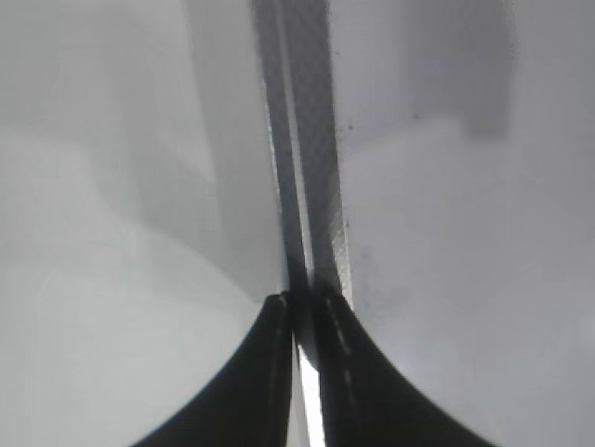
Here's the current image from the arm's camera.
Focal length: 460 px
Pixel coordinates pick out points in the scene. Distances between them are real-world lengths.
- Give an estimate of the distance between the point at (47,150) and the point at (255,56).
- Approximately 5.5 centimetres.
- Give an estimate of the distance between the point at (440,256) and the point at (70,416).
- Approximately 11.3 centimetres.
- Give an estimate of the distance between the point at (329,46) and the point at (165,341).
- Approximately 8.9 centimetres.
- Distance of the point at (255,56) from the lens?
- The point at (255,56) sits about 10.8 centimetres away.
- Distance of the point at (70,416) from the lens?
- The depth is 13.2 centimetres.
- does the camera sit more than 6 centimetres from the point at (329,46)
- yes
